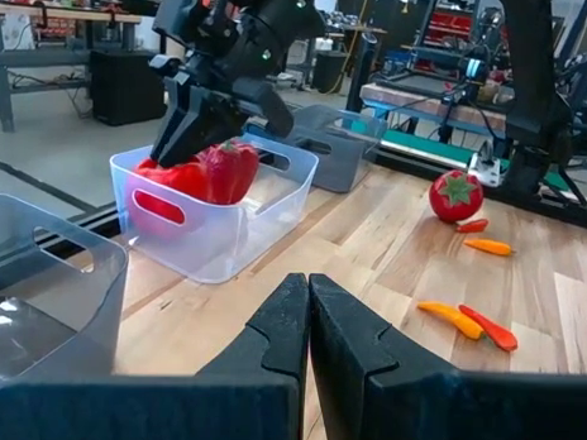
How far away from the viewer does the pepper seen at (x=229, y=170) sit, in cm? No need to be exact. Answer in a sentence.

Seen from the camera, the pepper seen at (x=229, y=170) lies at a depth of 44 cm.

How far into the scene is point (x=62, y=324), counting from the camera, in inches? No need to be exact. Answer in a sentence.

The range from the camera to point (x=62, y=324) is 11 in.

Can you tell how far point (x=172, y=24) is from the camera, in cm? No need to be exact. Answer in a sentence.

In this image, the depth of point (x=172, y=24) is roughly 32 cm.

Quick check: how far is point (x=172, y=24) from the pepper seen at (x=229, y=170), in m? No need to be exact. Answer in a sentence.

The straight-line distance between point (x=172, y=24) and the pepper seen at (x=229, y=170) is 0.16 m.

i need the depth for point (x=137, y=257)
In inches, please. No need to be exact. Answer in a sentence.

Point (x=137, y=257) lies at roughly 14 in from the camera.

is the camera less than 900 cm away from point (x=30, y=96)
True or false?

True

